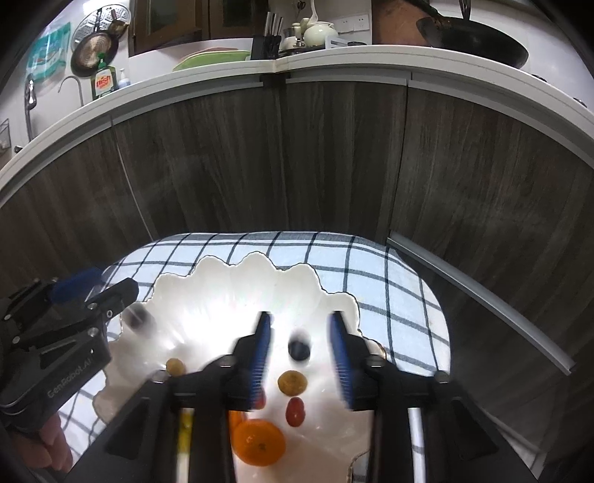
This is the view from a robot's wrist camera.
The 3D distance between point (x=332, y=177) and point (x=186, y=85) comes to 0.430 metres.
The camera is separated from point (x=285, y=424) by 0.175 metres.
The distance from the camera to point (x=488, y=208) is 0.275 metres.
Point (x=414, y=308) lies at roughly 0.268 metres from the camera.
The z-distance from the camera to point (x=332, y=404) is 0.178 metres.
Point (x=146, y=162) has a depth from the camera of 0.406 metres.
